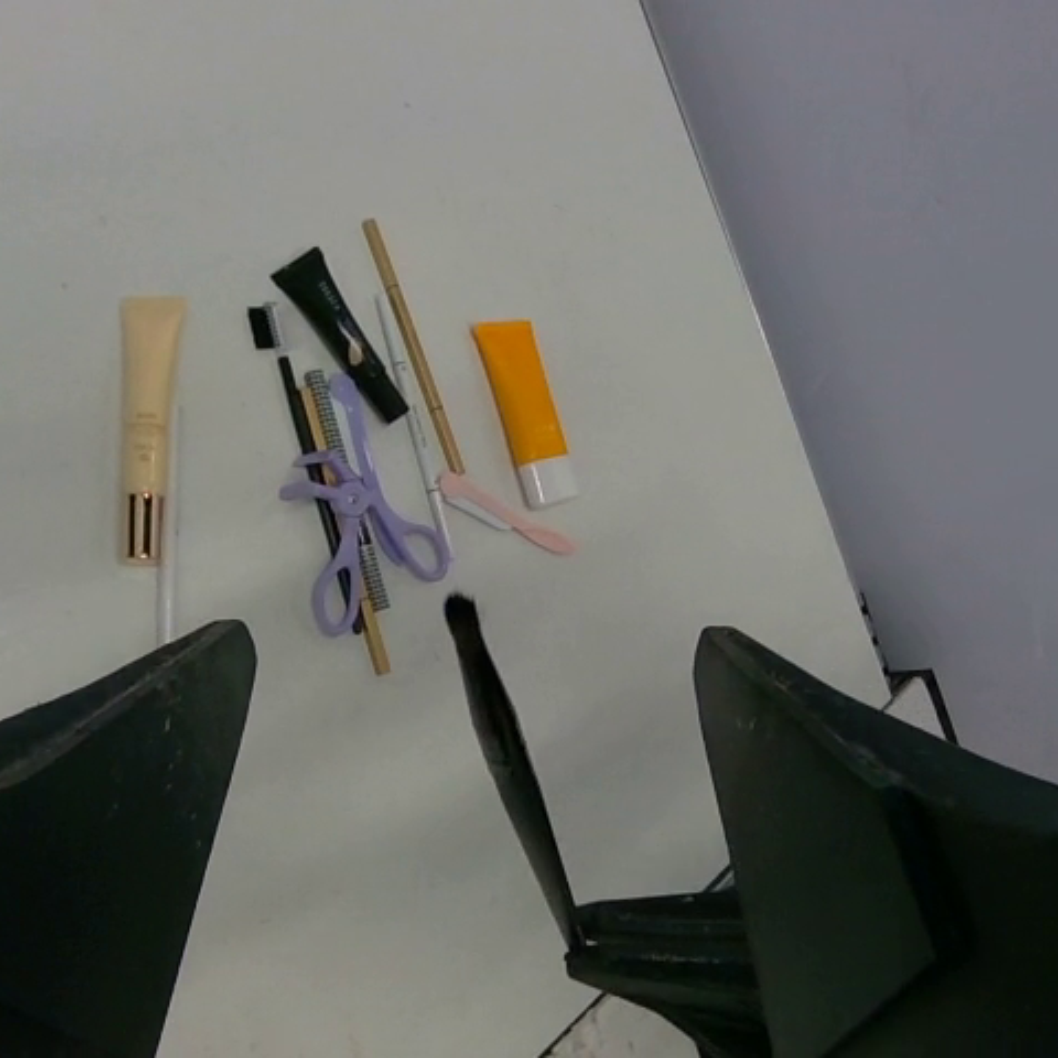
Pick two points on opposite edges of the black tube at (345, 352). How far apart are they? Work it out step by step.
Real size ≈ 9.4 cm
Endpoints: (294, 261), (385, 422)
Size in pixels = √((385 − 294)² + (422 − 261)²) = 185 px
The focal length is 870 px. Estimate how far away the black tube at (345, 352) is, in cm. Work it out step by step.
Depth = focal length × real size / size in pixels = 870 × 9.4 / 185 = 44.2 cm
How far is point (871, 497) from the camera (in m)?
0.738
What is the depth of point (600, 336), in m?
0.585
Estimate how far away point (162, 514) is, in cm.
38.0
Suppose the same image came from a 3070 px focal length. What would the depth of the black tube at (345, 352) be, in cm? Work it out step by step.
Depth = focal length × real size / size in pixels = 3070 × 9.4 / 185 = 156.0 cm
